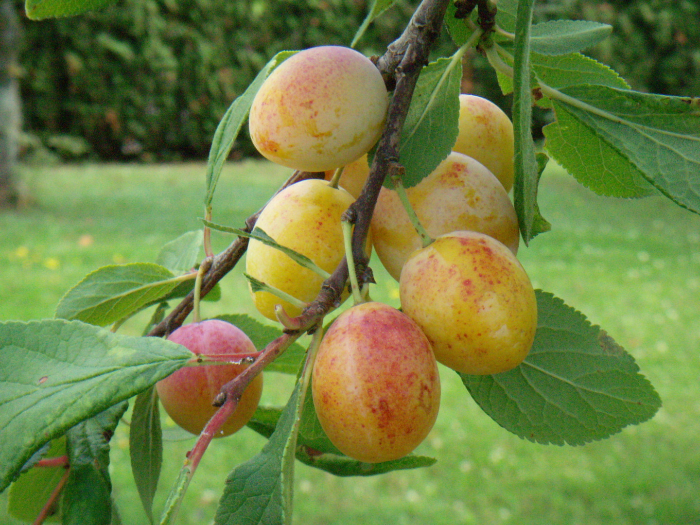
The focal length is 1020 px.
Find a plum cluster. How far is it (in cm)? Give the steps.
Pixel: (430, 276)
Opposite edges: (335, 46), (428, 432)
Span in pixels = sqrt((428 - 335)**2 + (432 - 46)**2) = 397 px
Actual span ~ 10.5 cm
Distance from the camera = focal length * actual span / span in pixels = 1020 * 10.5 / 397 = 27.0 cm
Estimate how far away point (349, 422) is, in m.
0.247
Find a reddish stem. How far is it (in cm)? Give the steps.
Pixel: (235, 397)
Opposite edges: (189, 475), (283, 334)
Span in pixels = sqrt((283 - 189)**2 + (475 - 334)**2) = 169 px
Actual span ~ 4.2 cm
Distance from the camera = focal length * actual span / span in pixels = 1020 * 4.2 / 169 = 25.3 cm
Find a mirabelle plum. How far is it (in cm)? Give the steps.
Pixel: (376, 383)
Opposite edges: (370, 302), (381, 461)
Span in pixels = sqrt((381 - 370)**2 + (461 - 302)**2) = 159 px
Actual span ~ 3.8 cm
Distance from the camera = focal length * actual span / span in pixels = 1020 * 3.8 / 159 = 24.4 cm
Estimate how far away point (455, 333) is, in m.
0.253
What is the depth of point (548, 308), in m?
0.295
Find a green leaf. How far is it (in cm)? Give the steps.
Pixel: (566, 383)
Opposite edges: (464, 383), (649, 383)
Span in pixels = 649 - 464 = 185 px
Actual span ~ 5.4 cm
Distance from the camera = focal length * actual span / span in pixels = 1020 * 5.4 / 185 = 29.8 cm
